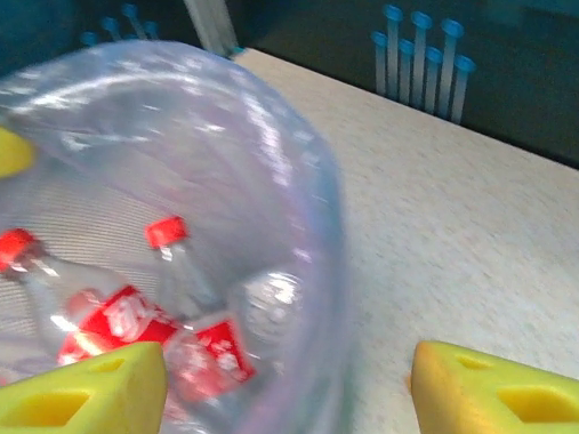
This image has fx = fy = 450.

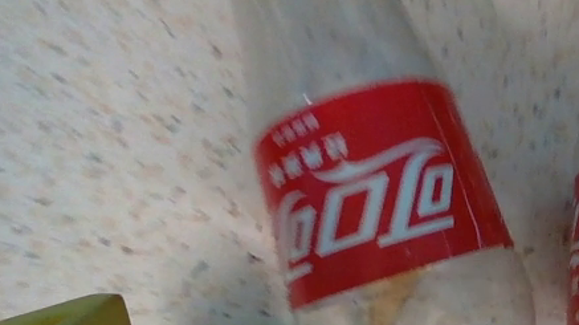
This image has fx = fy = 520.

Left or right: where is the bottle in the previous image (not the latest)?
left
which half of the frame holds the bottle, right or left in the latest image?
right
